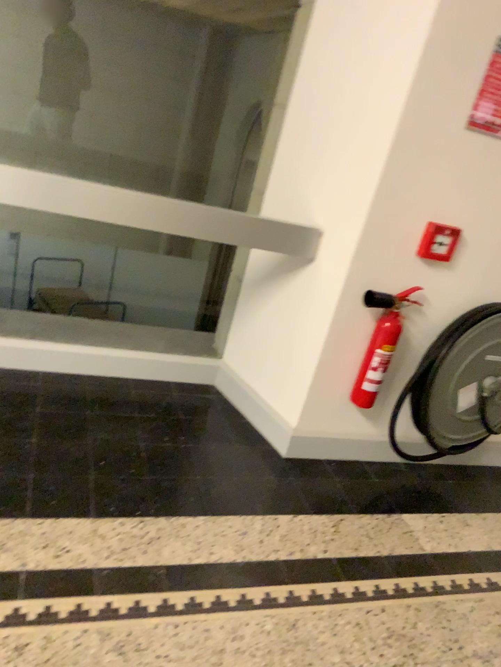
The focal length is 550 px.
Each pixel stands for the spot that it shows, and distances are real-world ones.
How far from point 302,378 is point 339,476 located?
17.9 inches

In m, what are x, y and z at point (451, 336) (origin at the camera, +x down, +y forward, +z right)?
(0.02, 2.16, 0.78)

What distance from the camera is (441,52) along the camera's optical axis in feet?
6.01

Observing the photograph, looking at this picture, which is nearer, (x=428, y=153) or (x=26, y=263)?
(x=428, y=153)

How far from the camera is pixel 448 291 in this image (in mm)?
2293

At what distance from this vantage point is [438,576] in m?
1.97

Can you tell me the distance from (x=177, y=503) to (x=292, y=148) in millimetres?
1486

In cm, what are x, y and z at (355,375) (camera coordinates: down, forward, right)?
(18, 233, 43)

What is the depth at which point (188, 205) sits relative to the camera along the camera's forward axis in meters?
2.01

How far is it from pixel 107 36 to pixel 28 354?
1355 mm

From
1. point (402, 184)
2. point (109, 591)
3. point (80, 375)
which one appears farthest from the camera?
point (80, 375)

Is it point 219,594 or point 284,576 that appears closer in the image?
point 219,594

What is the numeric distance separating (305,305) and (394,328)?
1.22ft

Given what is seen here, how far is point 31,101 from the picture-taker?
2074mm

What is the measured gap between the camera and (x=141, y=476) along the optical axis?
204cm

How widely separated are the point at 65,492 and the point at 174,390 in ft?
2.85

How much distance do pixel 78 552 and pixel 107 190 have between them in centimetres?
118

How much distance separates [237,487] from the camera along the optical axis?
2.12 m

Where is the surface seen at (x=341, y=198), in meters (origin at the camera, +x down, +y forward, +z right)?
(-0.51, 2.12, 0.34)

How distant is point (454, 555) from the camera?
2.09 meters

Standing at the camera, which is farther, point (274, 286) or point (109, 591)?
point (274, 286)

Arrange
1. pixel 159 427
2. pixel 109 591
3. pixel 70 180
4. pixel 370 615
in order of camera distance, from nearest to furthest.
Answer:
pixel 109 591, pixel 370 615, pixel 70 180, pixel 159 427

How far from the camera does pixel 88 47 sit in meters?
2.06
